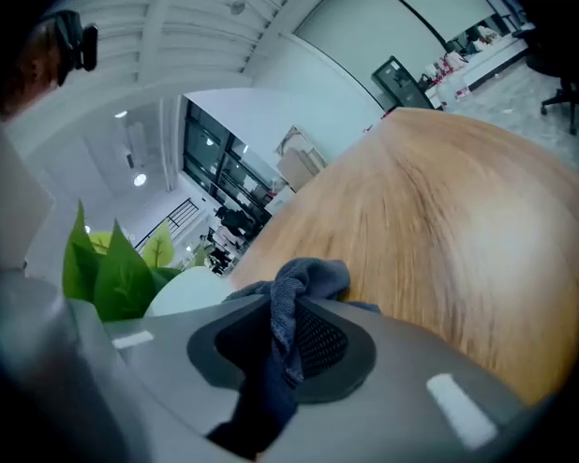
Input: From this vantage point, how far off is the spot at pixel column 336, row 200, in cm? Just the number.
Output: 30.0
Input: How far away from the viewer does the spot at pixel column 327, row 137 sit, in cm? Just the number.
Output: 227.7
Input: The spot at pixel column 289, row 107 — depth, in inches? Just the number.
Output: 83.7
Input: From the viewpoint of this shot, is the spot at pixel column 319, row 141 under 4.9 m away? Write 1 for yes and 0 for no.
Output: 1
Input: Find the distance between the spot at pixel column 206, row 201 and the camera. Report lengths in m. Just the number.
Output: 5.711
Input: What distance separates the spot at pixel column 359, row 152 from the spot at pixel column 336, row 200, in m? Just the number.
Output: 0.258
